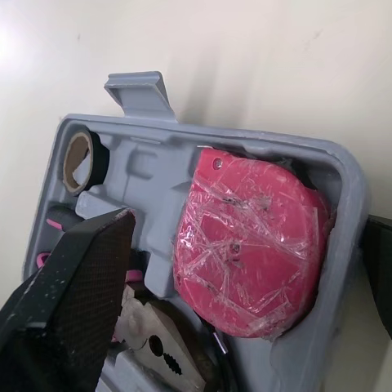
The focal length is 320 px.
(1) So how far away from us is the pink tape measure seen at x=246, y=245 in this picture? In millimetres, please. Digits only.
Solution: 99
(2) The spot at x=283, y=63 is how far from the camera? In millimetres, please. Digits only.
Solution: 127
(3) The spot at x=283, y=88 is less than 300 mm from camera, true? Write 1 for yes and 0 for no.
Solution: 1
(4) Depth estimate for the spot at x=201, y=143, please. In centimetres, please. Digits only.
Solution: 12.8
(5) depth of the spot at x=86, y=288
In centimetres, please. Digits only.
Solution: 6.9
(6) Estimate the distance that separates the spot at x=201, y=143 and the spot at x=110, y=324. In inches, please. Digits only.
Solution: 2.9
